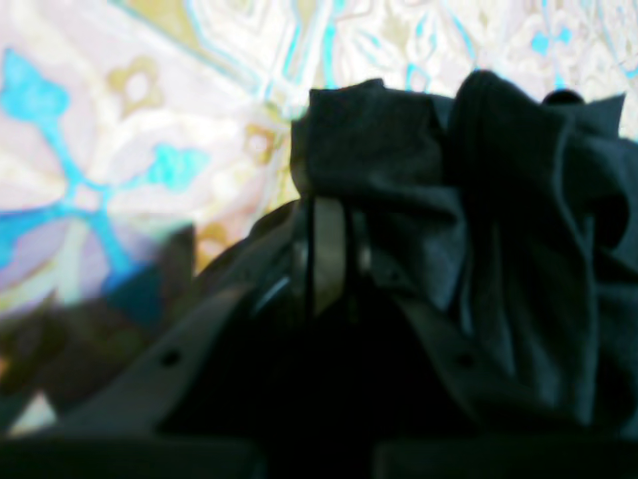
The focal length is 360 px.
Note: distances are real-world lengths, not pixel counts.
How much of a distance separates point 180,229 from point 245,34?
3.17 inches

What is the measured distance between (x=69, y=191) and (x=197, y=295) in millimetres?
51

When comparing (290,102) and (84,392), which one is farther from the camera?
(290,102)

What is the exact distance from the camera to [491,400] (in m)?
0.056

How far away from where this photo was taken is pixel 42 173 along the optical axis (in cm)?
10.8

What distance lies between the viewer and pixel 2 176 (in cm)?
10.3

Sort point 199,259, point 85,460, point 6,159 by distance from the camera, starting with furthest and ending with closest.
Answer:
point 199,259
point 6,159
point 85,460

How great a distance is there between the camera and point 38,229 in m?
0.107

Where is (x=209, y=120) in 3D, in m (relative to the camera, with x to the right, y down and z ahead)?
(-0.041, -0.044, 0.135)

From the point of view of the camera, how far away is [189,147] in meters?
0.131

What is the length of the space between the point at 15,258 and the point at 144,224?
0.035 m

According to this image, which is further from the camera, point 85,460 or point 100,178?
point 100,178

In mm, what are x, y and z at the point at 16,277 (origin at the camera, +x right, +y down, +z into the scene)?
(-87, 11, 105)

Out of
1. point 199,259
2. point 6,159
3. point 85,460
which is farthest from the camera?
point 199,259

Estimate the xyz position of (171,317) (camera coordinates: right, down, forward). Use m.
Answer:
(-0.051, 0.027, 0.126)

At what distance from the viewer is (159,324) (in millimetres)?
125

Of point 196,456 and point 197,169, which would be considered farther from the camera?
point 197,169

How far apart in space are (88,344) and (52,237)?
3.5 centimetres

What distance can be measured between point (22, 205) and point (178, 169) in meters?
0.046

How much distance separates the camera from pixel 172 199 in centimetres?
12.8

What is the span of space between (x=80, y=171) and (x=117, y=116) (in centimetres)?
2.1

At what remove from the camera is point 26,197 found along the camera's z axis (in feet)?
0.347

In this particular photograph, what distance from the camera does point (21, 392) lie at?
0.105m
